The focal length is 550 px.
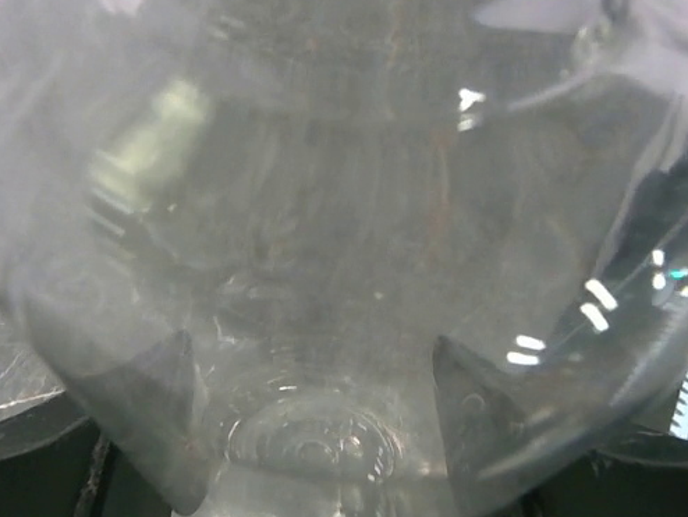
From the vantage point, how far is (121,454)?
86 millimetres

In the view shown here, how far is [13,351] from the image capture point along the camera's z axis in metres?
0.41

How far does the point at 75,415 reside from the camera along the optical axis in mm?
82

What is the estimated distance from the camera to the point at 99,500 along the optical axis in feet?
0.25

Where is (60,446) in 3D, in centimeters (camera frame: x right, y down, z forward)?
(-3.6, 2.4, 6.8)

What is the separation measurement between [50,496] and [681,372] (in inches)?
21.06

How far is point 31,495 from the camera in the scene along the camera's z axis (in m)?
0.06

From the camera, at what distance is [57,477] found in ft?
0.21

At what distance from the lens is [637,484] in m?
0.05

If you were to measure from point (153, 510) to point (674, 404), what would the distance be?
0.48 metres

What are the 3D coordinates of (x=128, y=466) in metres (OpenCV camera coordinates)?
(-0.036, 0.034, 0.089)

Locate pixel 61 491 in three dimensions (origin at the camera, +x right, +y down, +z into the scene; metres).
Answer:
(-0.035, 0.029, 0.066)

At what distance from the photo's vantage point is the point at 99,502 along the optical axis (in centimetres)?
7.7

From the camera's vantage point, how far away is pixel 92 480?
75mm
